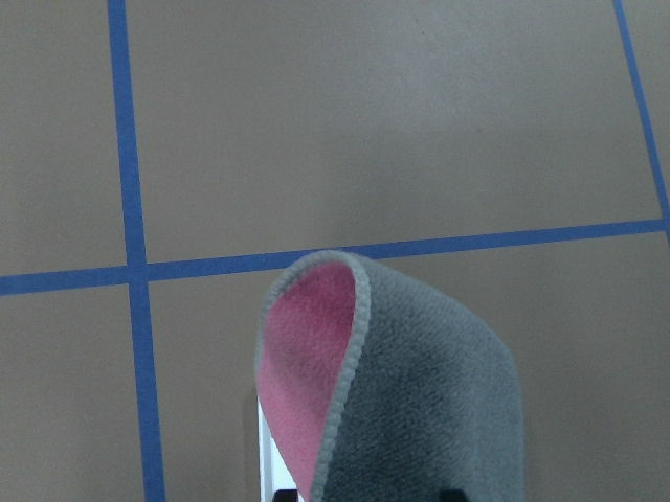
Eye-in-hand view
Query: Tell me the distance between the camera and the spot at [93, 126]. (in mm)
Result: 274
Query: Need depth of the spot at [284, 367] from the camera. (in mm)
Result: 180
Query: I'd like the distance from the camera to the spot at [405, 143]. (in mm)
Result: 331
Query: Looking at this photo, what's the depth of the spot at [529, 233] (mm)?
Result: 349
Query: The spot at [638, 317] is less than 200 mm from camera, true? Reply YES or NO.
Result: NO
Query: between the spot at [366, 18] and the spot at [4, 341] which is further from camera
Result: spot at [366, 18]
